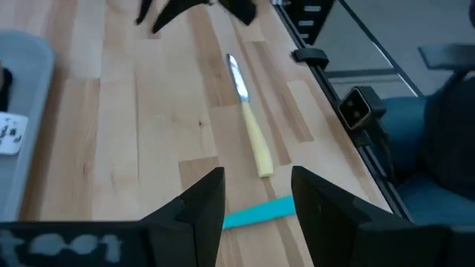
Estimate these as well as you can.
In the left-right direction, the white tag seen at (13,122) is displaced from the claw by 25.5 cm left.
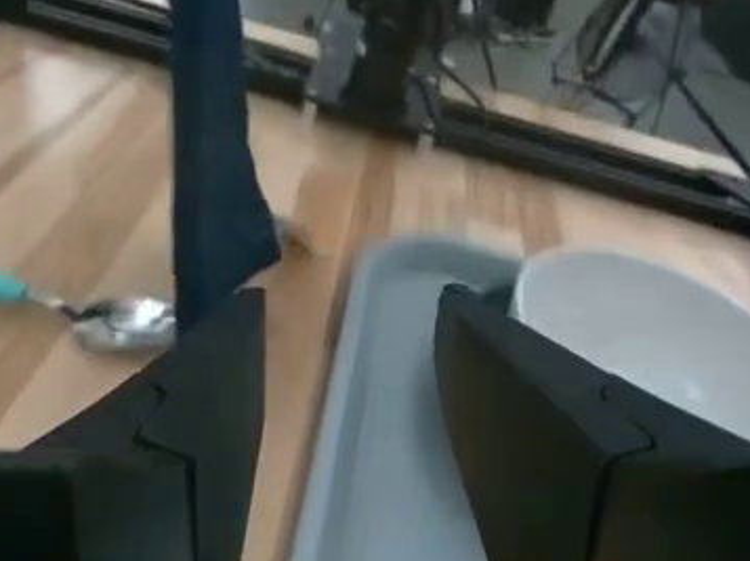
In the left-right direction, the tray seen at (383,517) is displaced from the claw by 3.2 cm right.
